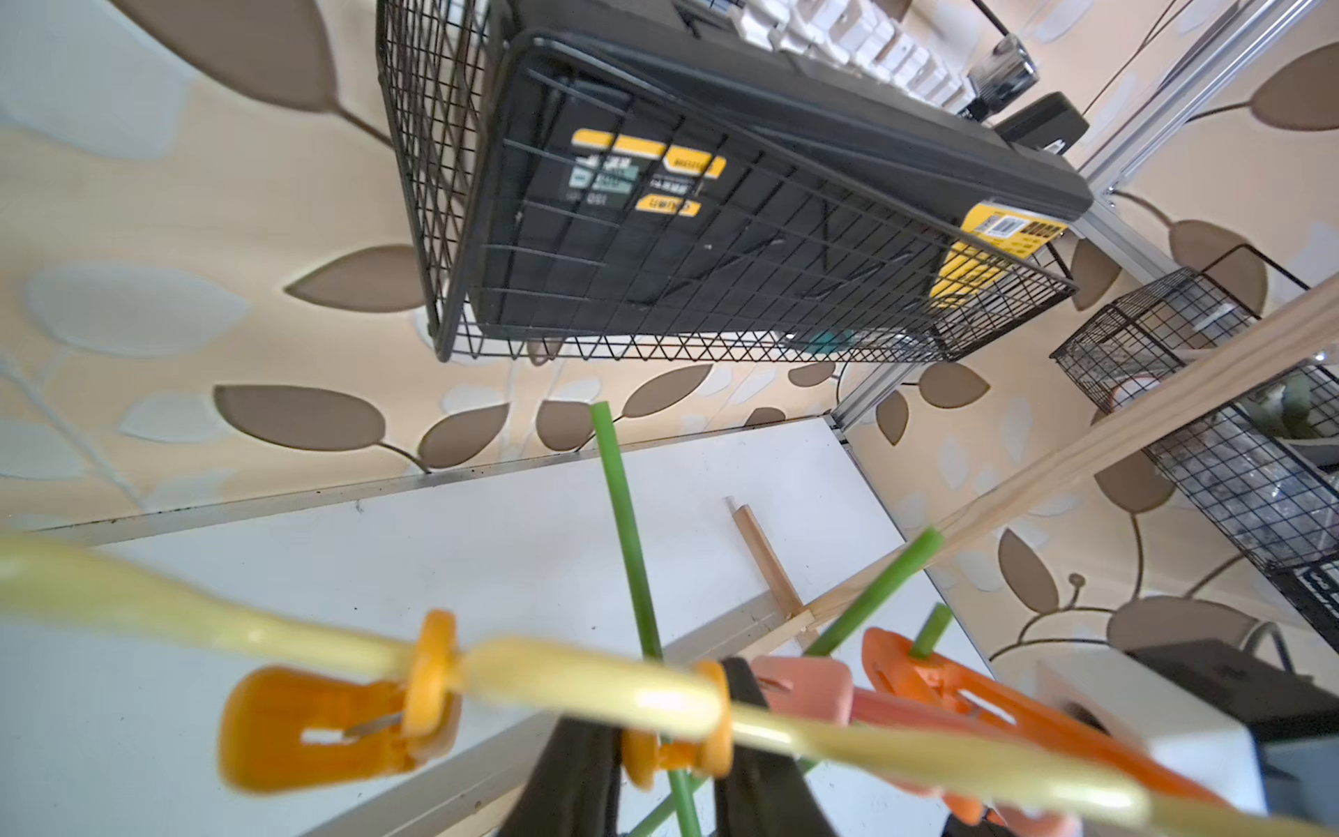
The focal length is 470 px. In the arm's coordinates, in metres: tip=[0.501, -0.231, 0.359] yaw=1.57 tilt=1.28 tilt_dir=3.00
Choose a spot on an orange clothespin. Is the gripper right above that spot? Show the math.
Orange clothespin: pixel (388, 722)
Going straight down, the gripper lands at: (668, 681)
Gap right in the picture ~ -0.049 m
Gap up in the picture ~ -0.007 m
Picture right, in the arm's axes = (cos(yaw), sin(yaw)) = (cos(1.57), sin(1.57)) = (0.001, 1.000)
Picture up, in the arm's axes = (-sin(yaw), cos(yaw)) = (-1.000, 0.001)
Move = gap right * picture right + gap up * picture up = -0.049 * (0.001, 1.000) + (-0.007) * (-1.000, 0.001) = (0.007, -0.049) m
Target = tip + move = (0.501, -0.231) + (0.007, -0.049) = (0.508, -0.280) m
Distance to move = sqrt(0.007**2 + (-0.049)**2) = 0.049 m
Lined up (within 0.02 m)? 0.049 >= 0.02, so no
